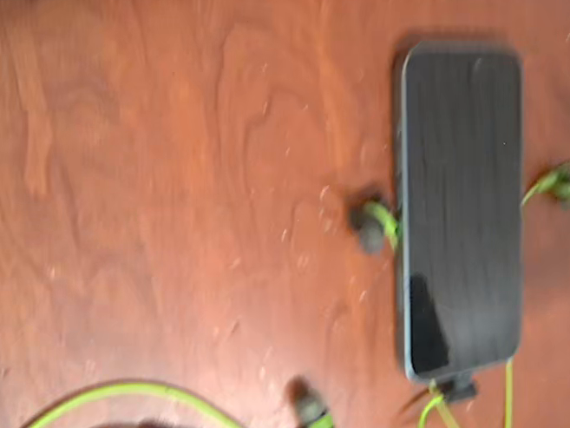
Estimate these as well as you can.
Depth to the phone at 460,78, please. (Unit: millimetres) Around 275 mm
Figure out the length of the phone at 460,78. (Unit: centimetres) Around 14.9 cm
